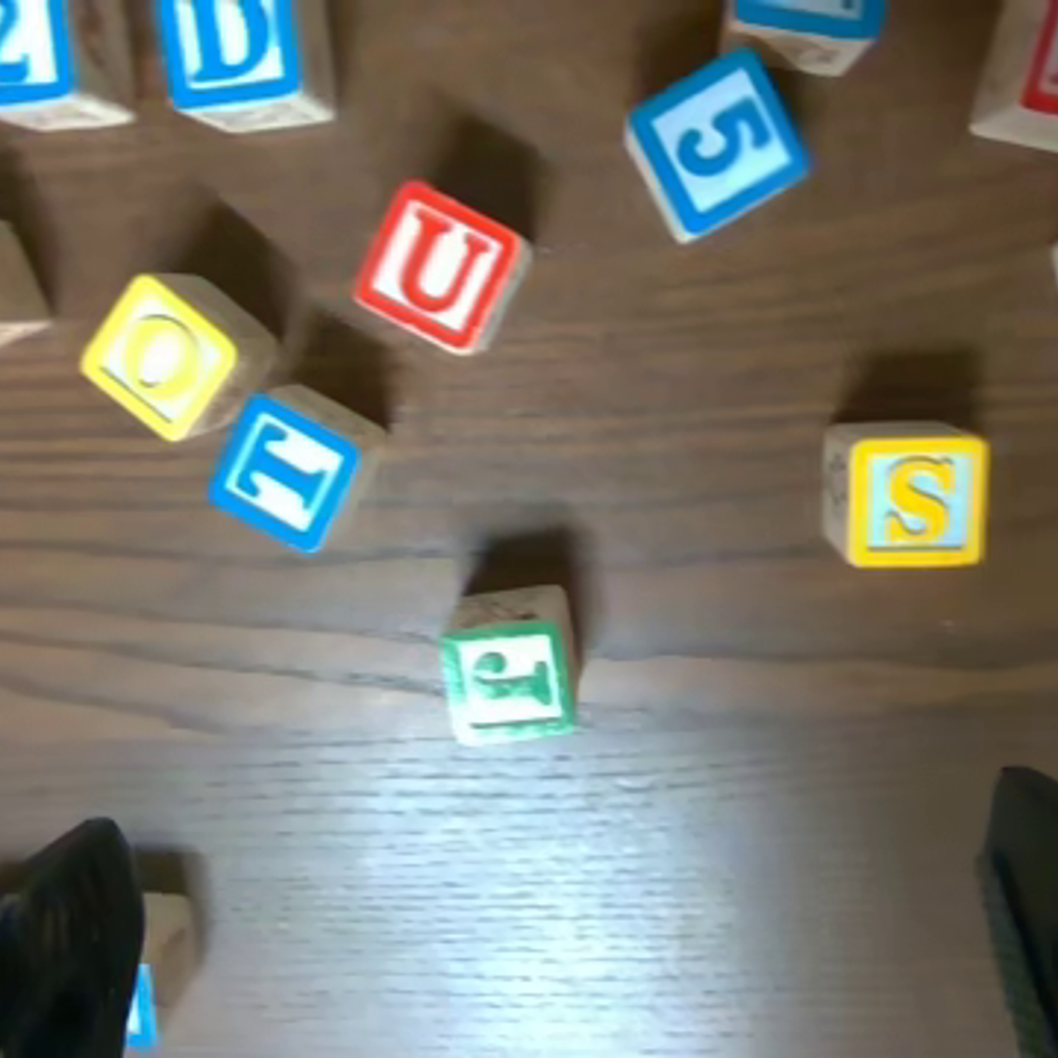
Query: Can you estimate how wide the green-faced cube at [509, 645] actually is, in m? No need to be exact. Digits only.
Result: 0.03
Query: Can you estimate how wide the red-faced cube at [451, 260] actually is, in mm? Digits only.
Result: 33
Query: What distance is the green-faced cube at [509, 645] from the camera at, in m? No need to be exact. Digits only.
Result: 0.24
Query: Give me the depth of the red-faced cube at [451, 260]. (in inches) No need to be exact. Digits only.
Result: 9
